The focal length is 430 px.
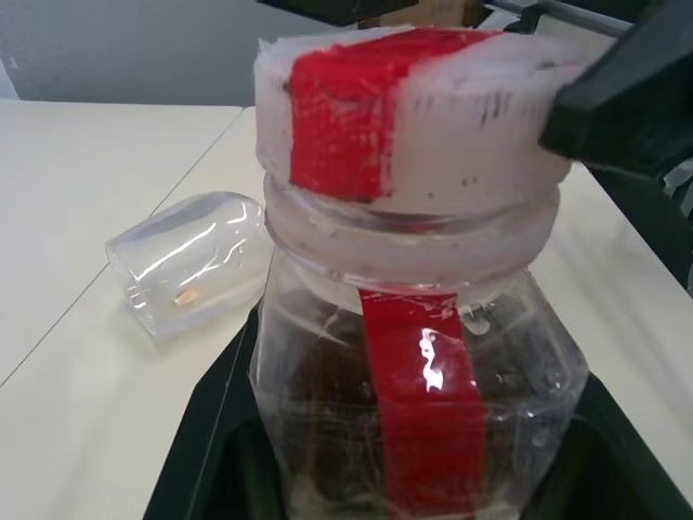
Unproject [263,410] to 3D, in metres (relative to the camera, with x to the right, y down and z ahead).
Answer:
(-0.012, 0.021, 0.060)

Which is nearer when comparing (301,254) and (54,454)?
(301,254)

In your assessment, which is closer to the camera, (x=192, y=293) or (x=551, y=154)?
(x=551, y=154)

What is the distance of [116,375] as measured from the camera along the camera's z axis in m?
0.232

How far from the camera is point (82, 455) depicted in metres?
0.195

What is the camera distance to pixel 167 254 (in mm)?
233

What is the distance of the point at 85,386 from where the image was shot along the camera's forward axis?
0.743 feet

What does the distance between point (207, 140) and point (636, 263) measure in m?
0.441

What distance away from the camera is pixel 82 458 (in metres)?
0.194

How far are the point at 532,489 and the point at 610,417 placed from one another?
1.6 cm

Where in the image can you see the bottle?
[421,433]

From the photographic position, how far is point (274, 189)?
0.204 feet

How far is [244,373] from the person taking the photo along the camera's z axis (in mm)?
66

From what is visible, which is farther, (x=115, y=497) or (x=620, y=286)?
(x=620, y=286)

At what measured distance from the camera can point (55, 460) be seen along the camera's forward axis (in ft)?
0.635

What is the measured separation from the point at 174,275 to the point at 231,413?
0.192 meters

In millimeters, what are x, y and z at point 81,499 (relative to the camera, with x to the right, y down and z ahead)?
(-113, 100, 180)
